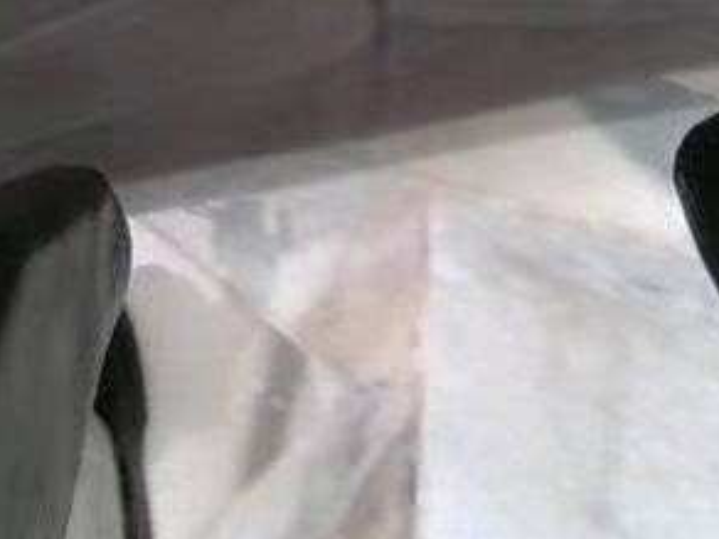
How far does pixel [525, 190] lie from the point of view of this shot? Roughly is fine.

roughly 65 centimetres

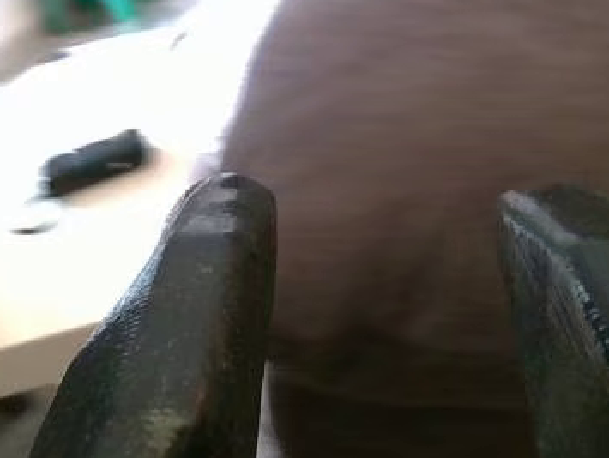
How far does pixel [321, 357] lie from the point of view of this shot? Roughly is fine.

roughly 21 centimetres

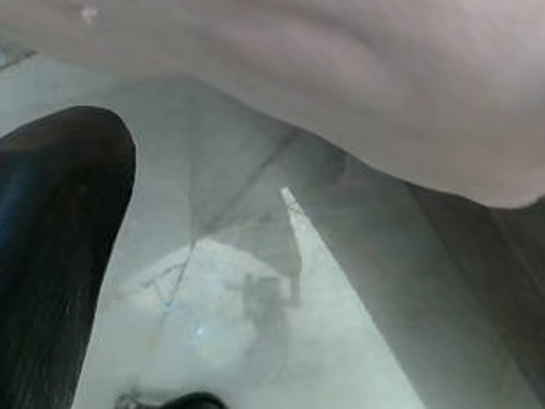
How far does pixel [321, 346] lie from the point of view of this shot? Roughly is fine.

roughly 66 centimetres

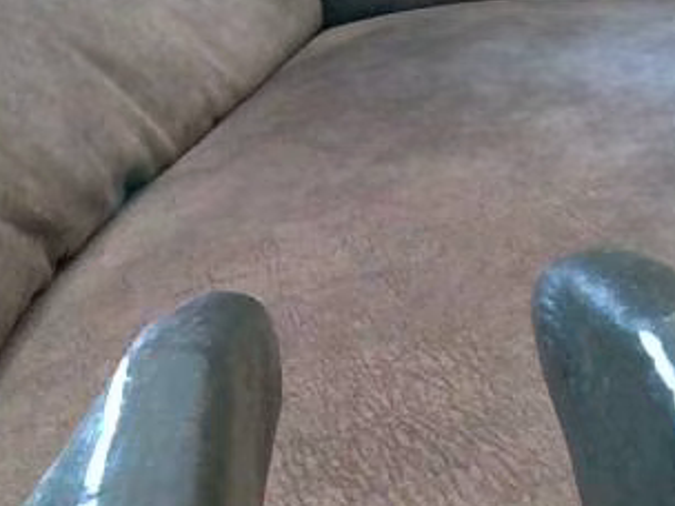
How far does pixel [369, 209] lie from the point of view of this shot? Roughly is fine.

roughly 30 centimetres

